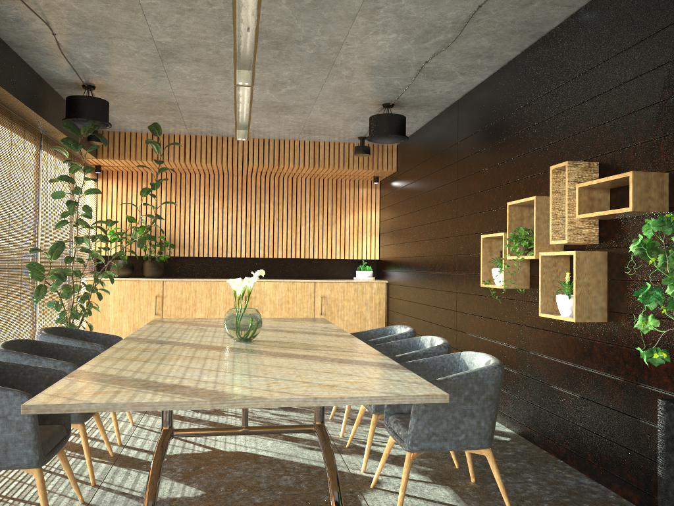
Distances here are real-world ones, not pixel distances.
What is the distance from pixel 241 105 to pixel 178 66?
128 cm

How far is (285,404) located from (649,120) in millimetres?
2877

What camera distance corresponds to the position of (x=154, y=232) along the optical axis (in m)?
9.95

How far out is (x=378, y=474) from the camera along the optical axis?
394cm

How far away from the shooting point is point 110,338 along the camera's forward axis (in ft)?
17.8

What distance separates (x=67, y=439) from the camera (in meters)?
3.55

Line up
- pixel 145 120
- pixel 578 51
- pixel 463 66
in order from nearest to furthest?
pixel 578 51, pixel 463 66, pixel 145 120

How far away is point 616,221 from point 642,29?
1239 mm

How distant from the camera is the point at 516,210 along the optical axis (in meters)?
5.05

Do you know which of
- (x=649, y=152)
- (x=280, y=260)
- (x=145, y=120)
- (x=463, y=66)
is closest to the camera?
(x=649, y=152)

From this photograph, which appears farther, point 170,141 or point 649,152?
point 170,141

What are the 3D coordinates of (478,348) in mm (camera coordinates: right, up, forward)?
(1504, -1015, 6188)

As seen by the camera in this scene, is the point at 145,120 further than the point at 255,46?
Yes

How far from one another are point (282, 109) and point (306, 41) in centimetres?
229

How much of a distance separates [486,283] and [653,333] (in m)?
1.48

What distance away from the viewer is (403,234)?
9093 millimetres

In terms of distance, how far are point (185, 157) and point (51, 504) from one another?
6.14 metres

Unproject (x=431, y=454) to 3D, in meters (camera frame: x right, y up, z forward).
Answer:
(0.76, -1.62, 4.71)

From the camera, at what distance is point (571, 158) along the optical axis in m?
4.52

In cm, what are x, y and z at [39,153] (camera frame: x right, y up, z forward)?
(-355, 118, 695)

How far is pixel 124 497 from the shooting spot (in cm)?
376

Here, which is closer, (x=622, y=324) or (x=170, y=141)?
(x=622, y=324)

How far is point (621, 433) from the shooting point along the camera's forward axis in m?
3.89
